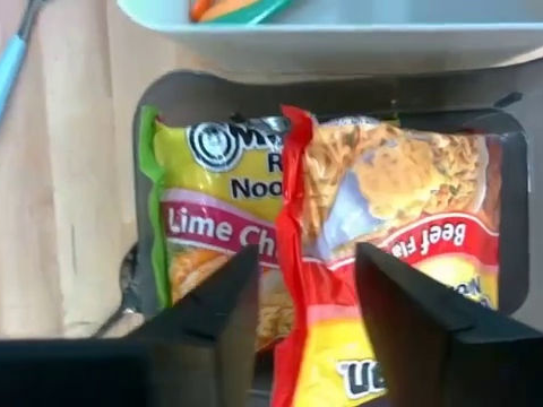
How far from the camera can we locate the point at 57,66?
234 mm

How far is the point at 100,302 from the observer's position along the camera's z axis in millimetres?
239

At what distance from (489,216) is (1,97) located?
0.29 m

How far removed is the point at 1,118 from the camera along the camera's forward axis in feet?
0.79

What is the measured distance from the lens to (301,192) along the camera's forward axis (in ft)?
0.39

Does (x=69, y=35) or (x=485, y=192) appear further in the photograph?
(x=69, y=35)

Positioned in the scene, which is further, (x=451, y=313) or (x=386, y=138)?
(x=386, y=138)

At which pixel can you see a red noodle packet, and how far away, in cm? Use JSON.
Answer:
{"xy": [395, 215], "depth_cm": 13.2}

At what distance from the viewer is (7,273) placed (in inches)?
9.74

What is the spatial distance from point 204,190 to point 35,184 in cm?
16.3

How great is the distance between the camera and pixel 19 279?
24.6 cm

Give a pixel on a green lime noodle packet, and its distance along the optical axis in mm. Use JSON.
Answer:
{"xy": [203, 237], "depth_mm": 141}

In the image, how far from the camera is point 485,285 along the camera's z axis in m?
0.16

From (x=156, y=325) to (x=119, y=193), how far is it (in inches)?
7.41

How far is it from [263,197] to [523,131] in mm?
155

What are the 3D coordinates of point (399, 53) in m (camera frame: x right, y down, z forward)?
(0.051, -0.060, 0.144)

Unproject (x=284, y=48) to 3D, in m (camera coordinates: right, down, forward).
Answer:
(0.005, -0.063, 0.149)

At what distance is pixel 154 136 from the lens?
0.14m
